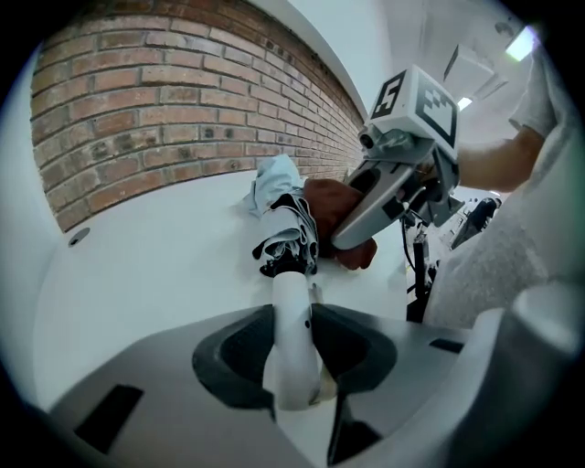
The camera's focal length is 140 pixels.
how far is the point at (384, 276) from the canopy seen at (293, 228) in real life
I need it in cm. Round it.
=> ~16 cm.
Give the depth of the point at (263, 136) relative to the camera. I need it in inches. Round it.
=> ~21 in.
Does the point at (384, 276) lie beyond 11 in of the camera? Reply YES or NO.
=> NO.
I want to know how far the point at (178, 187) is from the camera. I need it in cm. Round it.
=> ~33 cm.
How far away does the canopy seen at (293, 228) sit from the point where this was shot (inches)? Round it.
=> ~5 in.
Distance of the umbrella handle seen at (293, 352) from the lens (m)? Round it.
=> ~0.08 m.
